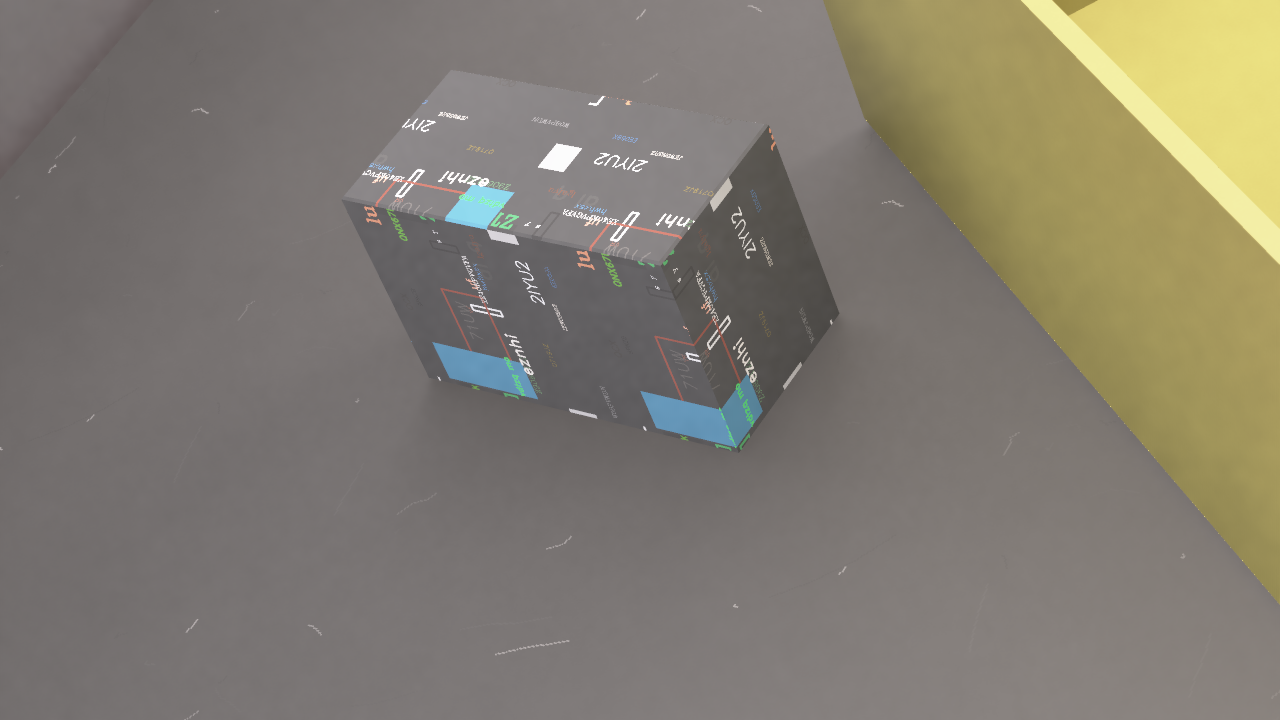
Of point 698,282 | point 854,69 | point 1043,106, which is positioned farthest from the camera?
point 854,69

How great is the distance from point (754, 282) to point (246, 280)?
223mm

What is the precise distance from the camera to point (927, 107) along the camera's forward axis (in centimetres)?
101.5

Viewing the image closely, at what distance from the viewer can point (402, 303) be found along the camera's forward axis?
41.95 inches

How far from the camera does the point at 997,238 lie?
3.326 feet

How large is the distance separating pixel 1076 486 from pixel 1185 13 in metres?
0.20

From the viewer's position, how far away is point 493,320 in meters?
1.04

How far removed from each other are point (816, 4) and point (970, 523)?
26.3 cm

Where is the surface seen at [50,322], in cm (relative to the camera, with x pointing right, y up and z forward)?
(-20.3, 1.3, 117.6)

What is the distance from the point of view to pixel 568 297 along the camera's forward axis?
101.0 cm

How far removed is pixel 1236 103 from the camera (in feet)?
3.47

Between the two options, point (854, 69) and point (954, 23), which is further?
point (854, 69)

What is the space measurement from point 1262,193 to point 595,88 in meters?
0.26

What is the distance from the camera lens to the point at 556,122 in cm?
103.3

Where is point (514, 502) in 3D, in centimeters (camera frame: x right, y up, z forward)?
(-3.8, -4.3, 103.7)

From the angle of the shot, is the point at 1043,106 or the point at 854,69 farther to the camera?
the point at 854,69

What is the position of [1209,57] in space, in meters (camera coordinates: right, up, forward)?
(0.179, 0.095, 1.076)

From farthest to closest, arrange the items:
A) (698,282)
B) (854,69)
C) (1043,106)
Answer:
1. (854,69)
2. (698,282)
3. (1043,106)

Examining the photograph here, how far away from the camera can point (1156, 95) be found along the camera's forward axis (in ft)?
3.52

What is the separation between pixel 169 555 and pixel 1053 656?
0.30 m

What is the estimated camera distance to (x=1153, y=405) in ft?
3.06

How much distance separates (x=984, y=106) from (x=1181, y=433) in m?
0.11
